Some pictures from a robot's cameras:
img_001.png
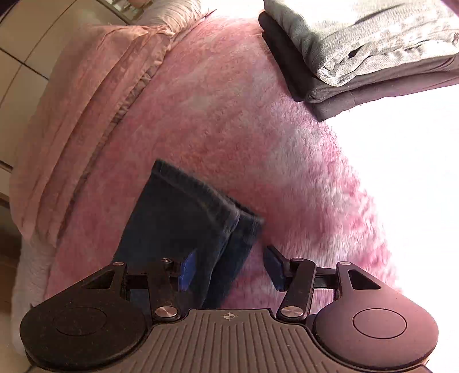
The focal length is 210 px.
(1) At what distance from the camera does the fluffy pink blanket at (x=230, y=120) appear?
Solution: 23.2 centimeters.
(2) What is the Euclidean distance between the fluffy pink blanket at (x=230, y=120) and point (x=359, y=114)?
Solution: 14.3 centimeters.
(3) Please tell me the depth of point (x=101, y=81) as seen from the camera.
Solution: 38.9 centimeters.
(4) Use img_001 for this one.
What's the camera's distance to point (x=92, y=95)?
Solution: 40.0 centimeters.
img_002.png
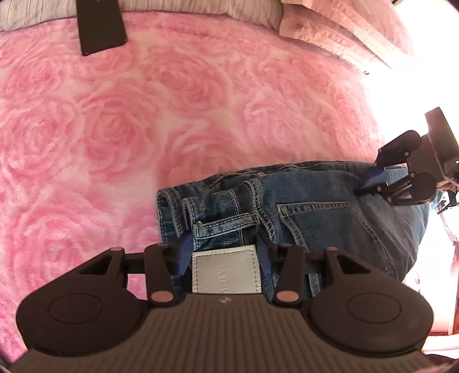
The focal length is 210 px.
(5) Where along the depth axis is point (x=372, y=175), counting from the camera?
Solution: 31.2 centimeters.
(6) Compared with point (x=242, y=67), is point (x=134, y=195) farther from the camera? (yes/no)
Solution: No.
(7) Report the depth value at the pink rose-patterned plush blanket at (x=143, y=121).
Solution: 20.5 centimeters.
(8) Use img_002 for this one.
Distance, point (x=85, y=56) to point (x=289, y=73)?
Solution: 34.9 centimeters.
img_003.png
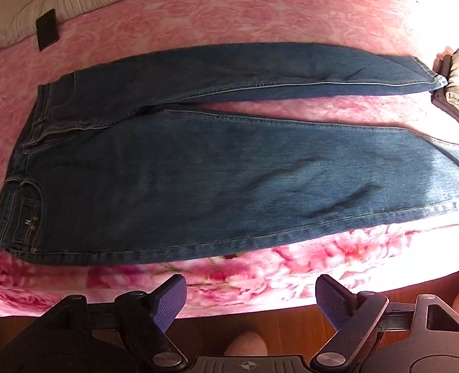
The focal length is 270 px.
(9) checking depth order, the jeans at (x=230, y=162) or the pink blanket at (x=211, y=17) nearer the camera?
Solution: The jeans.
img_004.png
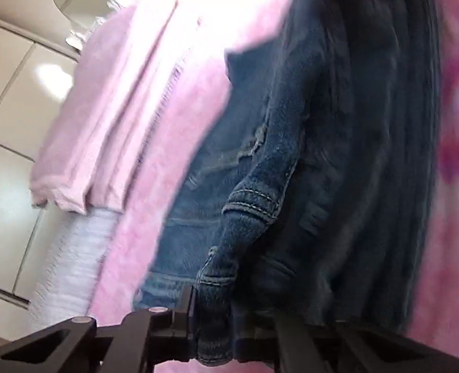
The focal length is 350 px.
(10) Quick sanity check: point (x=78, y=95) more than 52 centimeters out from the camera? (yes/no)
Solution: Yes.
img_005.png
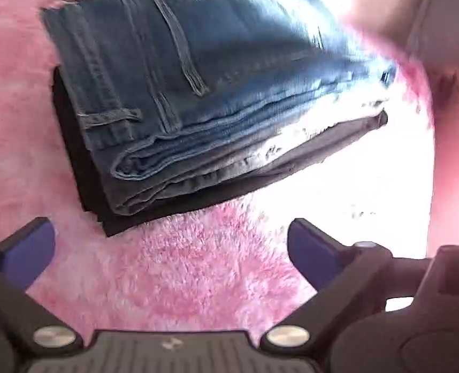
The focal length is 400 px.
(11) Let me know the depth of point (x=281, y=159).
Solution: 40.8 centimeters.
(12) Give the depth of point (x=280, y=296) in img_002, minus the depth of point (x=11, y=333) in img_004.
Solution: -142.5 centimeters.
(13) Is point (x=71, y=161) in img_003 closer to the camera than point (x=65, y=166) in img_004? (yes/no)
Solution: Yes.
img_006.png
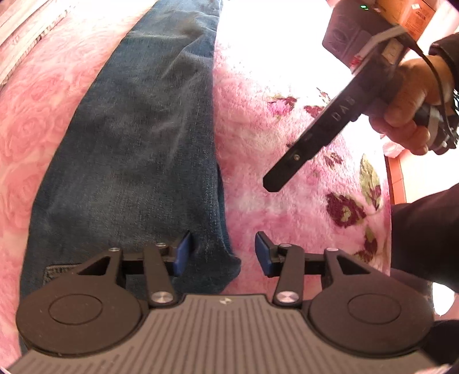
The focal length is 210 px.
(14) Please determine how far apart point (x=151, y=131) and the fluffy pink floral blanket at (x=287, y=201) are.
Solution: 16.5 centimeters.
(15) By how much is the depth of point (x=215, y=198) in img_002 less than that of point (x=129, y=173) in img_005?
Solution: 13.0 centimeters.
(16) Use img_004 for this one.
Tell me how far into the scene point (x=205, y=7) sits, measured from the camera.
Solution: 109.0 centimeters.
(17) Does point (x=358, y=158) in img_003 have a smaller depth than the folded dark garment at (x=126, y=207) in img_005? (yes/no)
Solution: No.
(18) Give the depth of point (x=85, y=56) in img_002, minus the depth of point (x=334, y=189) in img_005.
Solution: -21.6 centimeters.
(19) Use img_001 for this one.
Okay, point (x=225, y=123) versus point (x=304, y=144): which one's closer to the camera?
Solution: Point (x=304, y=144).
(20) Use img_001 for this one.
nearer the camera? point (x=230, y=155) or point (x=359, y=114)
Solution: Point (x=359, y=114).
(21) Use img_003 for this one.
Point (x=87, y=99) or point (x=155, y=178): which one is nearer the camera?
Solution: Point (x=155, y=178).
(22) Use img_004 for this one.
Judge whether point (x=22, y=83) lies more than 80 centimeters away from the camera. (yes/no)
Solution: Yes.
